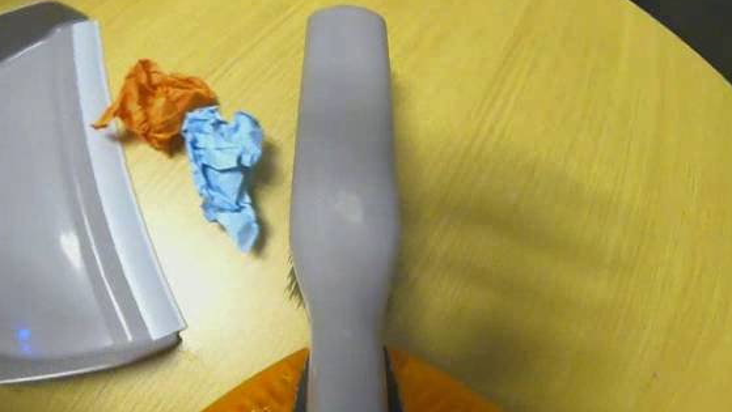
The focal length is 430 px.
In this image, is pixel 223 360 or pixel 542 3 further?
pixel 542 3

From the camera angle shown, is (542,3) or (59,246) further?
(542,3)

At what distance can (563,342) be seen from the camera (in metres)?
0.173

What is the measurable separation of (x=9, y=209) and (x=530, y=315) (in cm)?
24.9

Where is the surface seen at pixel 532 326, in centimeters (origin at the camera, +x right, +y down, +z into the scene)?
(7.4, 5.9, 17.3)

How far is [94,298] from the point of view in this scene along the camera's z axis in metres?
0.153

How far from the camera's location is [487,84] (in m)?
0.211

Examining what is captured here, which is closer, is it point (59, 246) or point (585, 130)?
point (59, 246)

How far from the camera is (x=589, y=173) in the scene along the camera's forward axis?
205 mm

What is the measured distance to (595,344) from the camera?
17.4 centimetres

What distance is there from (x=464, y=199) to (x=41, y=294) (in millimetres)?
197

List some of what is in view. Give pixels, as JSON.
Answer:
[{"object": "broom handle", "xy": [343, 226]}]

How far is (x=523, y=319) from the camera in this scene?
173mm

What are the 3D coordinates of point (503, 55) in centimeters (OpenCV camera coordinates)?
(7.8, -9.6, 22.2)

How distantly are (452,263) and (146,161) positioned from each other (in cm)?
14.2

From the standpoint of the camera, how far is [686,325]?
18.8 cm

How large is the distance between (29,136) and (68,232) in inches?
2.57

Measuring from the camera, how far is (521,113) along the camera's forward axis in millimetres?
209
